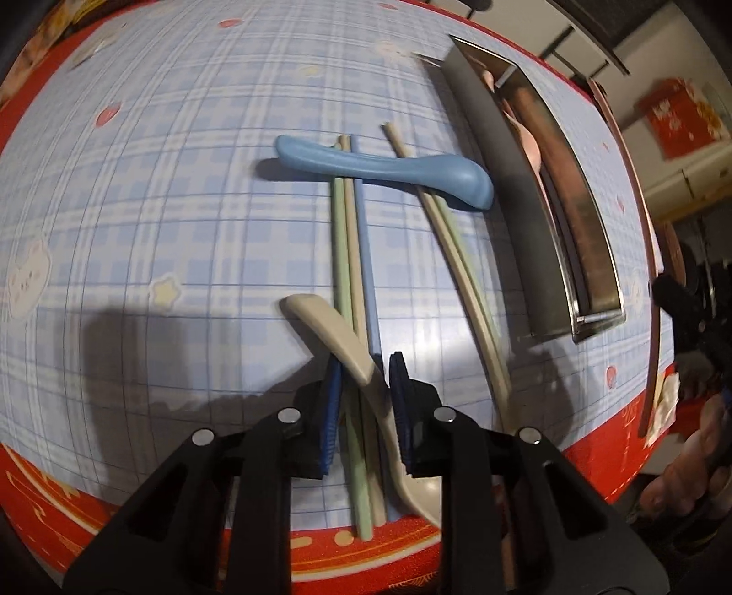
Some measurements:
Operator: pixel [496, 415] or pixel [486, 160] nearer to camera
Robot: Pixel [496, 415] is the nearer one.
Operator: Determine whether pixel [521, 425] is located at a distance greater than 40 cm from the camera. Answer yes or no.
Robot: no
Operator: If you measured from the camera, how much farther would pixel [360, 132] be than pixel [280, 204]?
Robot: Looks like 2.5 cm.
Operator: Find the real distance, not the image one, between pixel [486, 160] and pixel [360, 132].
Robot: Straight line: 10.2 cm.
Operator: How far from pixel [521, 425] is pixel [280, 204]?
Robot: roughly 20.2 cm
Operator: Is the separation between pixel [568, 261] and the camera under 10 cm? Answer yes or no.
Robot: no
